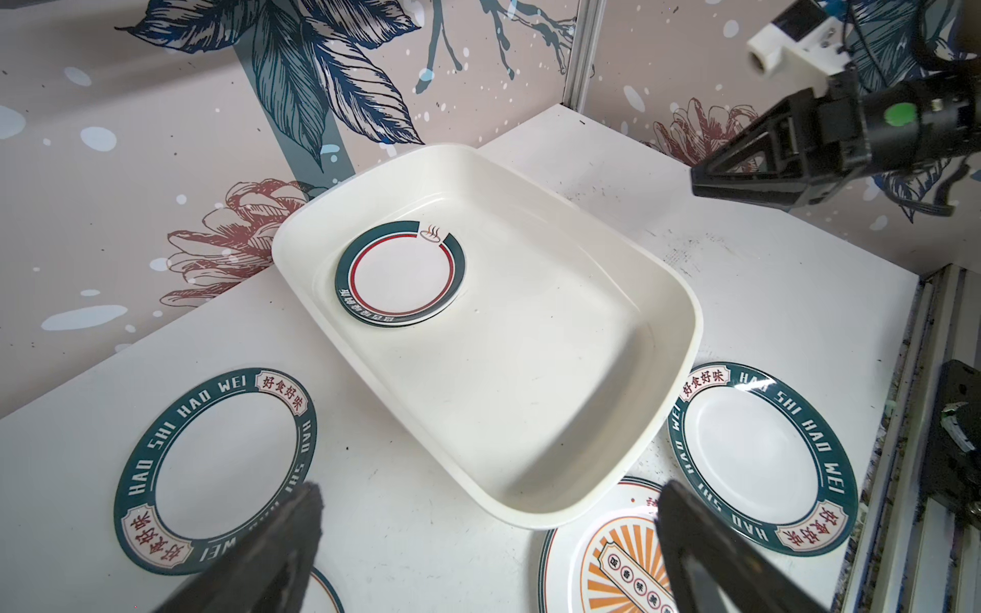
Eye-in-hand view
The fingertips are 281 millimetres off the tabletop.
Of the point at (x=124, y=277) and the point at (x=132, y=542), the point at (x=132, y=542) is lower.
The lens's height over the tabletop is 387 millimetres.
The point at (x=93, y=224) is 130 millimetres above the tabletop.
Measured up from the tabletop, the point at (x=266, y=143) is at 138 millimetres.
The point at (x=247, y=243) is 33 millimetres above the tabletop.
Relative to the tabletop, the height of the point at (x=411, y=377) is 0 millimetres.
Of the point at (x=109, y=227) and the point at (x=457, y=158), the point at (x=109, y=227) is higher.
